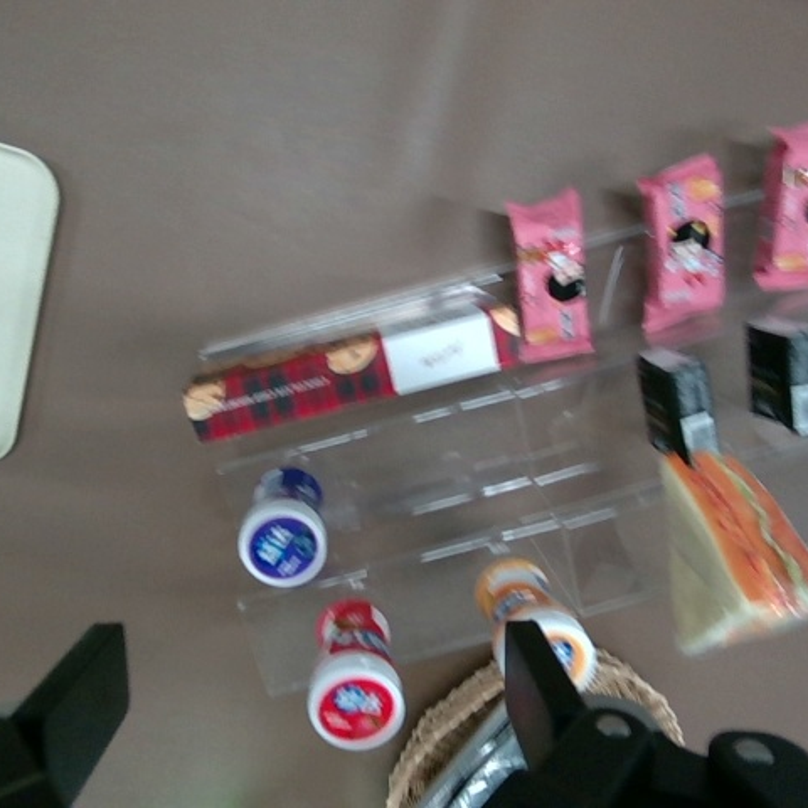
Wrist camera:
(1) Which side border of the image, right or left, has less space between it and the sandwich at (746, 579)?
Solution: Right
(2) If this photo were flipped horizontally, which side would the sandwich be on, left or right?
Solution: Left
